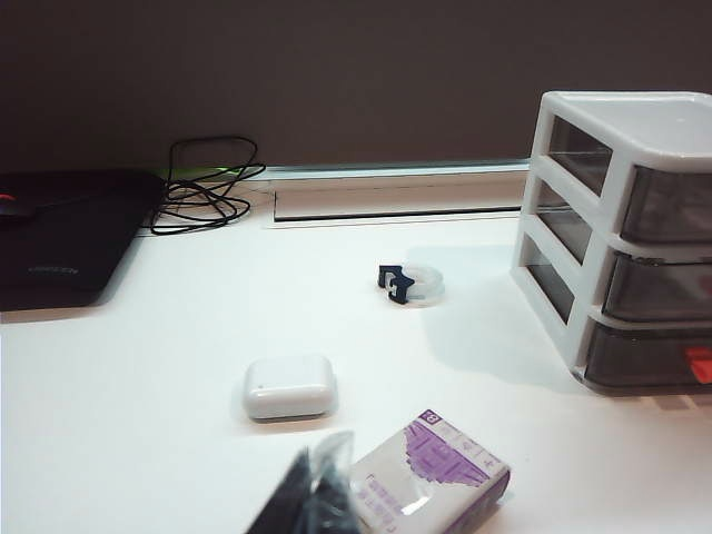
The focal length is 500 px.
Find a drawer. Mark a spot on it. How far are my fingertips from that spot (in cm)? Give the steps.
Where the fingertips would meet: pixel (316, 470), depth ≈ 9.5 cm
Drawer: pixel (623, 234), depth ≈ 28.2 cm
Forward = object depth - fingertip depth = 28.2 - 9.5 = 18.7 cm
Right of the fingertips ≈ 15.3 cm
Down from the fingertips ≈ -5.7 cm
Straight-line distance = √(forward² + right² + down²) = √(18.7² + 15.3² + (-5.7)²) = 24.8 cm
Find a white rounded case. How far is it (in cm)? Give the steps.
Pixel: (289, 387)
Opposite edges: (243, 392), (336, 384)
Span in pixels = √((336 - 243)² + (392 - 384)²) = 93 px
Real span ≈ 5.5 cm
Depth = focal length · real span / span in pixels = 500 · 5.5 / 93 = 29.6 cm
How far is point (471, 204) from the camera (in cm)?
59.6
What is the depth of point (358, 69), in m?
0.586
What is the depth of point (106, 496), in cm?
25.7
